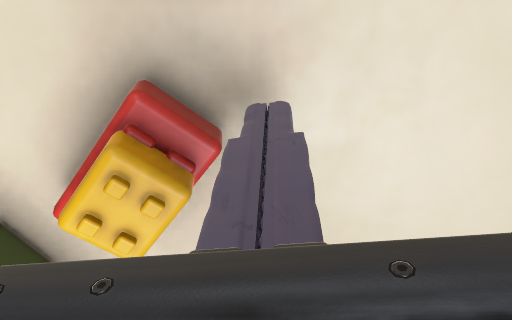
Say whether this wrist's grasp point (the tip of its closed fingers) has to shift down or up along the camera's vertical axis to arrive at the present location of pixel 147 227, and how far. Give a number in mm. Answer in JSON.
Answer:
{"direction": "down", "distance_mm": 56}

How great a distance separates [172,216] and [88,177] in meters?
0.046

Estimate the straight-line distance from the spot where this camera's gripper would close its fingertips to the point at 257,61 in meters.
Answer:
0.041

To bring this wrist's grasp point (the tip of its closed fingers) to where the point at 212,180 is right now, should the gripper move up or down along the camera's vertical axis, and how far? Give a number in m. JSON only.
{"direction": "down", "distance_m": 0.034}

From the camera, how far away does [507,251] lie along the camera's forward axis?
71 millimetres

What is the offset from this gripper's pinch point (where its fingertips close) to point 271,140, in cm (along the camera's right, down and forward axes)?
(-0.1, 1.2, -5.1)

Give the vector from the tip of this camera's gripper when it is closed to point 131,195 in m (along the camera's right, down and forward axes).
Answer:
(-0.071, 0.038, -0.017)

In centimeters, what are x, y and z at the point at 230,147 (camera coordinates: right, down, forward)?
(-1.0, -0.5, 15.4)

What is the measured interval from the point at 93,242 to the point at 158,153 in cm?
5.9

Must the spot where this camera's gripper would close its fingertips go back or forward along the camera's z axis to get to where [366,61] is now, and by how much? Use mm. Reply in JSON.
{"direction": "forward", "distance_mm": 20}

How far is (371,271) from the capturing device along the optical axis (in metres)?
0.070

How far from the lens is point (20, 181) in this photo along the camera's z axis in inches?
9.67

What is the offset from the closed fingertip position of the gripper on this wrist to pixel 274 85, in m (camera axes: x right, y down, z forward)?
(0.003, -0.025, 0.022)

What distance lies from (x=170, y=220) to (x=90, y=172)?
0.047 meters

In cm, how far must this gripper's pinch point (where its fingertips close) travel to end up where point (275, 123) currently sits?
3.6

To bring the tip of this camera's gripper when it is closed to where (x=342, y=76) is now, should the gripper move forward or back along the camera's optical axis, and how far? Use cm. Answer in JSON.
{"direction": "forward", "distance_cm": 2.3}

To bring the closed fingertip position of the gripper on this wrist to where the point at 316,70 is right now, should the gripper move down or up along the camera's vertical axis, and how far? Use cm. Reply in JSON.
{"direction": "up", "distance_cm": 3.4}

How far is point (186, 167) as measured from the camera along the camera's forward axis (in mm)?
208

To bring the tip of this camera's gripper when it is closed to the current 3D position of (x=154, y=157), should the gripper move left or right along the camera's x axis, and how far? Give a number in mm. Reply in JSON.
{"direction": "left", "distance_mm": 61}

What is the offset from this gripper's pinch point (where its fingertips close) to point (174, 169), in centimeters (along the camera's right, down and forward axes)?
(-5.1, 2.5, -0.7)
